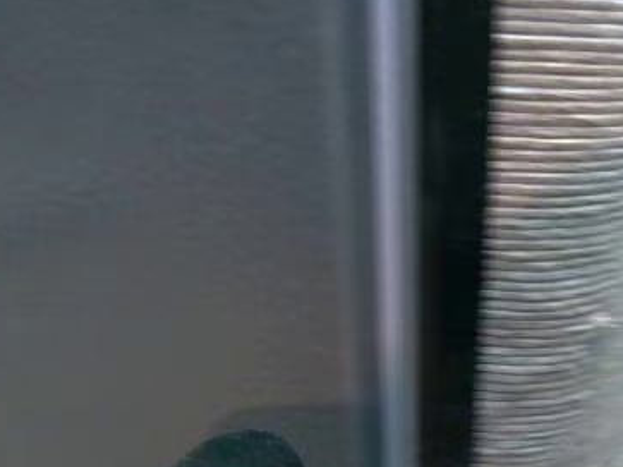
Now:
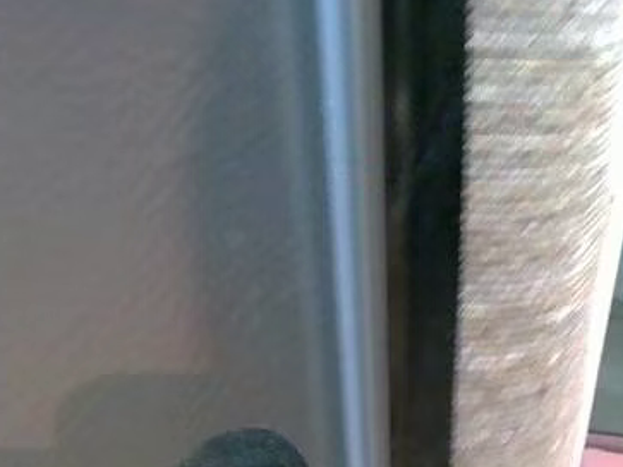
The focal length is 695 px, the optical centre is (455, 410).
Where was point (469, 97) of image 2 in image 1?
[495, 89]
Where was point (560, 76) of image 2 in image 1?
[597, 71]
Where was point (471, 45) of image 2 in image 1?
[496, 35]
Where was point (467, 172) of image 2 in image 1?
[492, 164]
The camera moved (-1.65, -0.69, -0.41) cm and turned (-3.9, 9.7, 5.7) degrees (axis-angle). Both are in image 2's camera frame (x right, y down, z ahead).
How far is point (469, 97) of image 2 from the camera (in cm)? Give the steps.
In image 1: (495, 89)
Lens distortion: small
Without the rotation = (495, 89) rotated by (3.9, -9.7, -5.7) degrees = (340, 30)
Disparity in x = 340 - 469 = -129 px
Pixels from centre = 340 - 455 = -115 px
Depth = (focal length * move right - pixels from centre * move ahead) / disparity = (695 * (-1.65) - (-115) * (-0.41)) / (-129) = (-1146.75 - 47.15) / (-129) = -1193.9 / (-129) = 9.3 cm
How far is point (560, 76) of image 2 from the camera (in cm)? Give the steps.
In image 1: (597, 71)
Lens distortion: small
Without the rotation = (597, 71) rotated by (3.9, -9.7, -5.7) degrees = (443, 9)
Disparity in x = 443 - 560 = -117 px
Pixels from centre = 443 - 455 = -12 px
Depth = (focal length * move right - pixels from centre * move ahead) / disparity = (695 * (-1.65) - (-12) * (-0.41)) / (-117) = (-1146.75 - 4.92) / (-117) = -1151.67 / (-117) = 9.8 cm
